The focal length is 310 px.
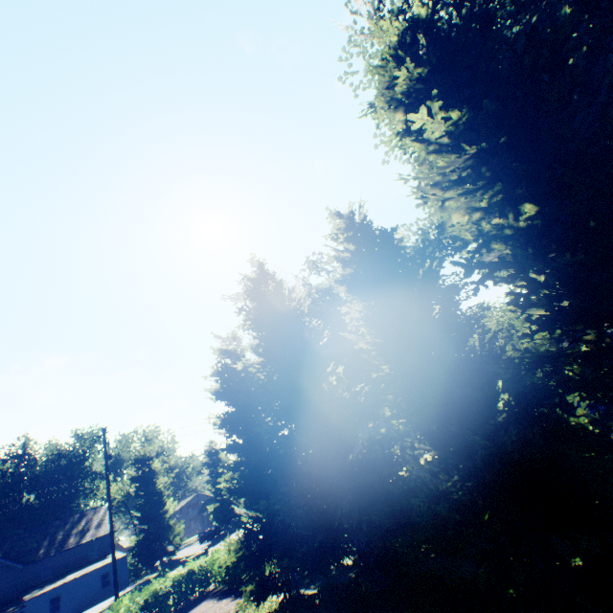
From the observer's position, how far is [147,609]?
17.4 m

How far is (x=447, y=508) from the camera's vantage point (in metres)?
7.09

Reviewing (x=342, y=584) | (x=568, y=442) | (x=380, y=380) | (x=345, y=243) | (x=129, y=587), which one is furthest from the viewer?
(x=129, y=587)

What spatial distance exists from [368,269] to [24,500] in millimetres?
65288

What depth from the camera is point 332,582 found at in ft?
41.1

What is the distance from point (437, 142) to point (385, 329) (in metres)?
5.63

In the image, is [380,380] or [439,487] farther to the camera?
[380,380]

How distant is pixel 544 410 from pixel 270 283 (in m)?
11.7

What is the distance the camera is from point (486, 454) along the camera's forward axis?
24.2 feet

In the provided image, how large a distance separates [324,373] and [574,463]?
8449 mm

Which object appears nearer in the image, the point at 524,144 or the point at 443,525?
the point at 524,144

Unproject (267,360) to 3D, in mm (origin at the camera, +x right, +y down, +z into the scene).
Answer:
(-1736, 2422, 13719)

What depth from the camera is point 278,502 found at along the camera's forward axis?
11.2 meters

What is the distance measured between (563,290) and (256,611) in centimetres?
1648

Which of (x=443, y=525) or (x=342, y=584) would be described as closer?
(x=443, y=525)

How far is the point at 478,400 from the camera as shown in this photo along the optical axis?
26.7ft

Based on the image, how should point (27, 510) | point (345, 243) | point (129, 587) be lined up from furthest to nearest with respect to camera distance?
point (27, 510) > point (129, 587) > point (345, 243)

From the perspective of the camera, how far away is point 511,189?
6.68m

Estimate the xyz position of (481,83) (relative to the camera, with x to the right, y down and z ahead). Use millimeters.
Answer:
(4391, -5594, 7699)

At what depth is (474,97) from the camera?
8.46 metres

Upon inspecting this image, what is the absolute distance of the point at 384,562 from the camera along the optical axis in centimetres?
912

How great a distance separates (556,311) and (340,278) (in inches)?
249

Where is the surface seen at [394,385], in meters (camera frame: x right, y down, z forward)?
(2.70, 2.44, 9.45)
